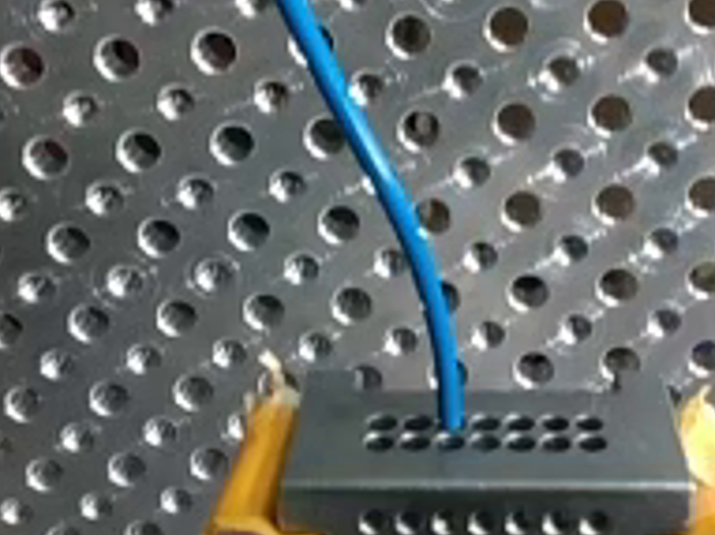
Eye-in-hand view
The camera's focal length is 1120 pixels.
What's the range from the camera to pixel 233,185, in centimeters? Digits only.
24.7
Quick check: how far is pixel 391,379 from pixel 323,346, in centimeters? Digits only.
1.8
please estimate depth for pixel 391,379
[centimeters] Digits only.
26.3
How far is pixel 589,192 from me, looking through this camera, in centimeters? Digits only.
23.9
How far do you reckon pixel 204,372 is from pixel 5,192, in centimeters? Digits only.
5.9
Estimate the camera's range to pixel 5,192. [centimeters] Digits only.
25.3
How much distance separates the camera from pixel 323,346, in centimeters? Digits only.
26.4
Work out how far pixel 204,372 is from the camera's viewpoint. [centimeters] Digits only.
26.7
